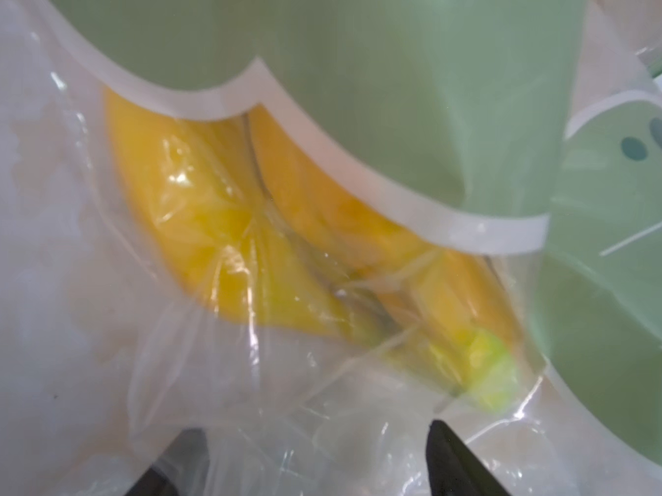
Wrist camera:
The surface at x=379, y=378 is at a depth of 12.8 cm.
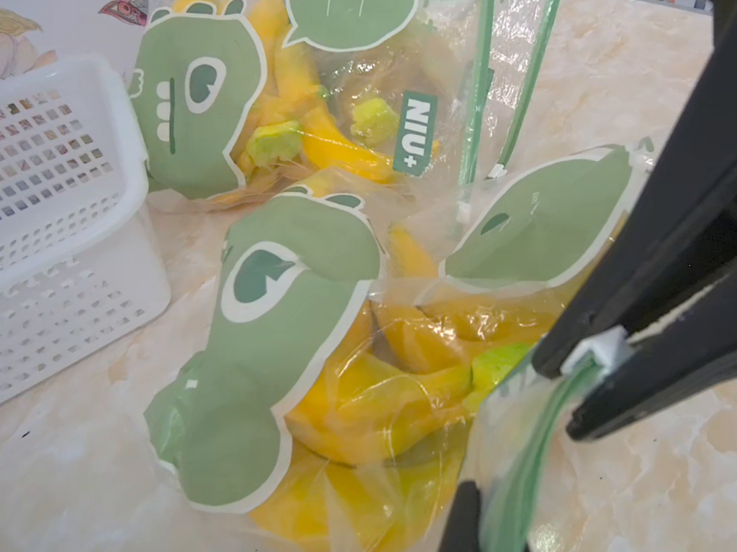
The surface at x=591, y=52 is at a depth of 47.4 cm.
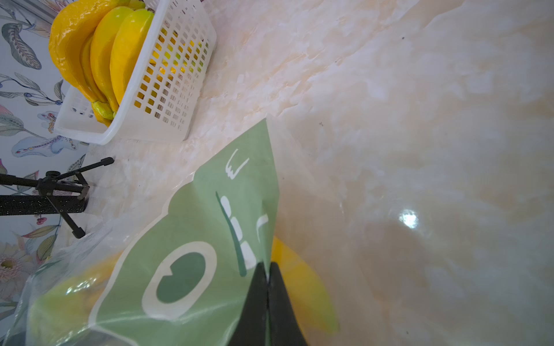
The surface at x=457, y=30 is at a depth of 15.2 cm.
